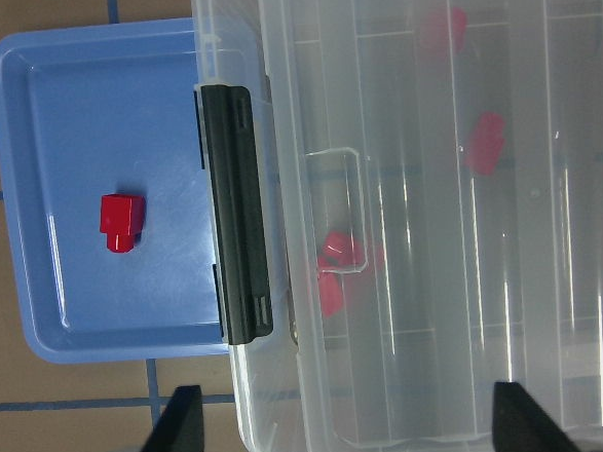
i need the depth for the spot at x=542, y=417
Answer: 12.1 cm
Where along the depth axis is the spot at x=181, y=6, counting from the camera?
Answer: 46.8 cm
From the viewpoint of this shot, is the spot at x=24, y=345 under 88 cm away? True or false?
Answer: true
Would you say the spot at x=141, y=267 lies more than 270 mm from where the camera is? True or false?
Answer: true
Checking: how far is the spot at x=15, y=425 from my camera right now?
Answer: 53.8 cm
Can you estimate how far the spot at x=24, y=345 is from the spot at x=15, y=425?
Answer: 9.7 cm
